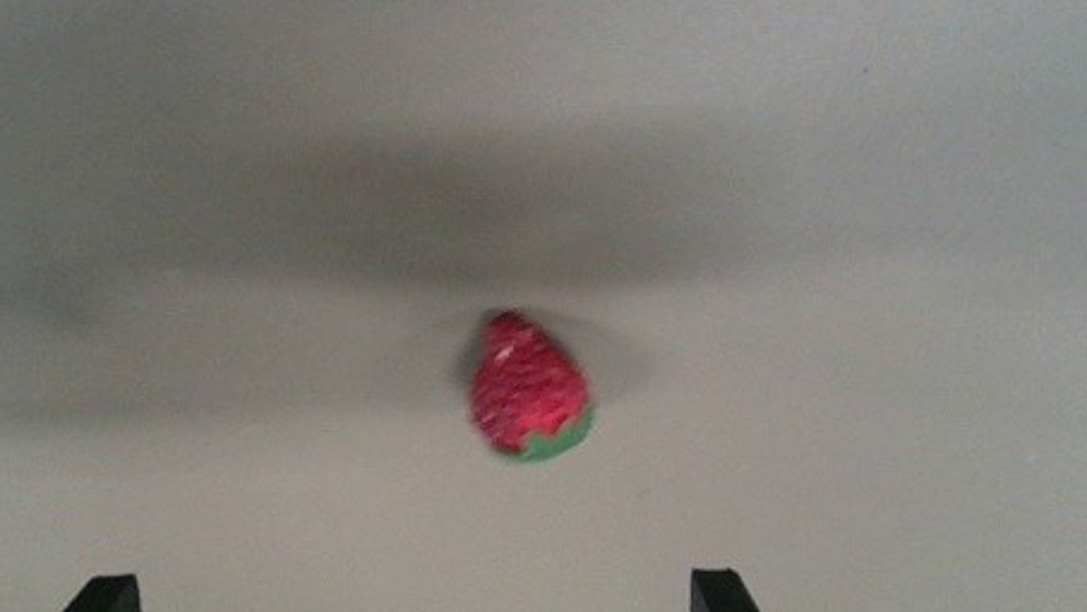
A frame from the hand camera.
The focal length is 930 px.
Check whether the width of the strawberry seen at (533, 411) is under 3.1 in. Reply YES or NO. YES
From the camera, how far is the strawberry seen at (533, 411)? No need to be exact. 0.23 m
